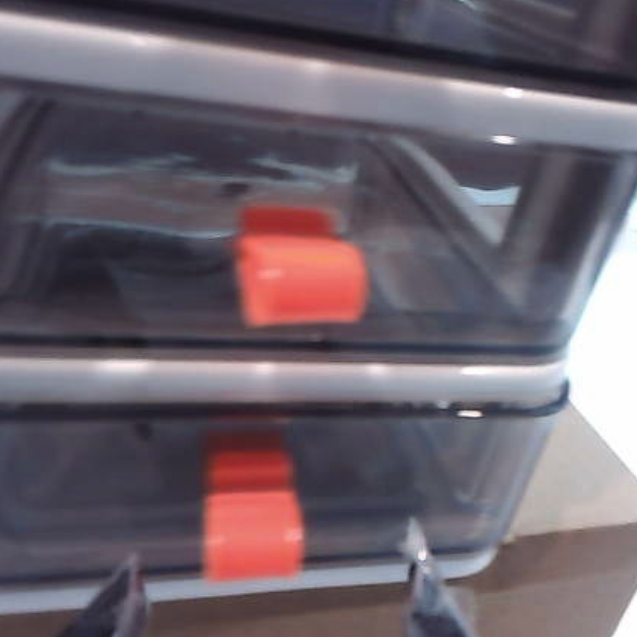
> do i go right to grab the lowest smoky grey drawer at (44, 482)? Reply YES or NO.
NO
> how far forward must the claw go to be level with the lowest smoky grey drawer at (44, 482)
To be level with the lowest smoky grey drawer at (44, 482), the gripper must still advance 0.03 metres.
